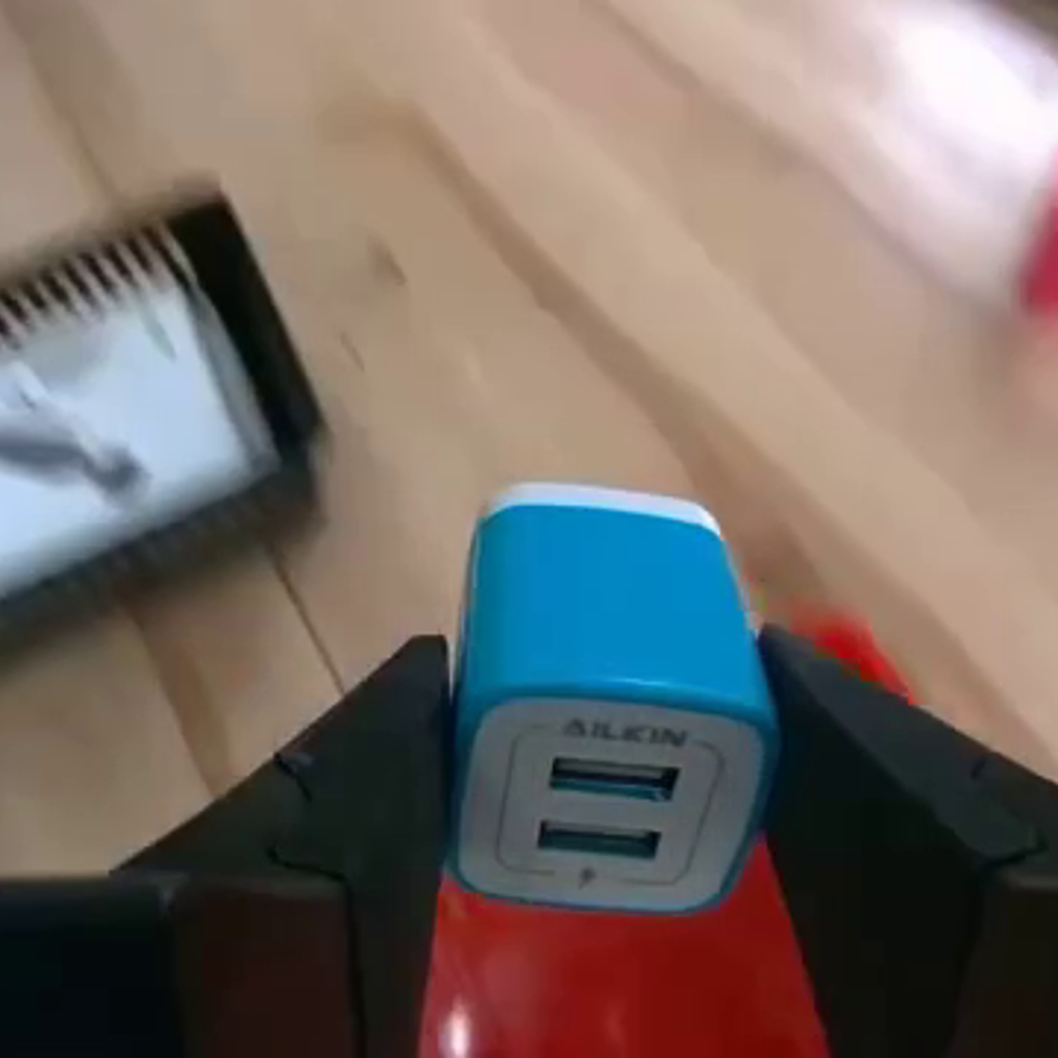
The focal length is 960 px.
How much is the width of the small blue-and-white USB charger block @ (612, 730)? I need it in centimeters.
3.0 cm.

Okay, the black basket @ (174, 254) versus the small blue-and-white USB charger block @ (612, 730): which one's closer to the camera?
The small blue-and-white USB charger block.

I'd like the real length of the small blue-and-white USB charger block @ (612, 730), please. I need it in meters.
0.046 m.

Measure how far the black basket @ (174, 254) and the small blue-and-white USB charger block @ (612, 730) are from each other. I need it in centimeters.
26.3 cm.

